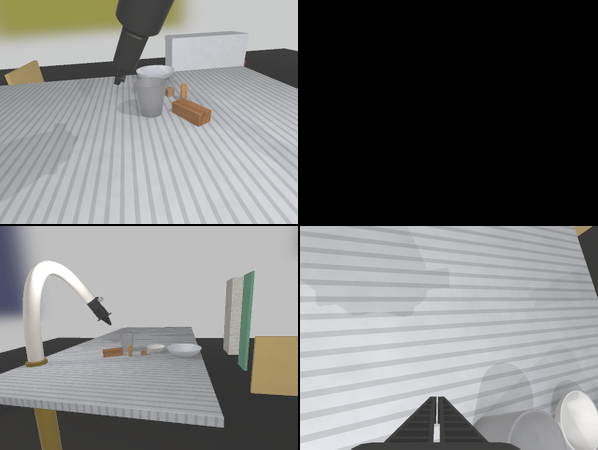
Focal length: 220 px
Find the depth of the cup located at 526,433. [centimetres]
31.1 cm
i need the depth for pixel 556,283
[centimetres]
51.2 cm
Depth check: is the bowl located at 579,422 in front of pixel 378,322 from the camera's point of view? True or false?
false
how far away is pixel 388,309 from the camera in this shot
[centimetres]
31.4 cm
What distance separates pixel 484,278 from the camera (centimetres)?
41.5 cm
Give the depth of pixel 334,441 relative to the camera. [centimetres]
24.6 cm
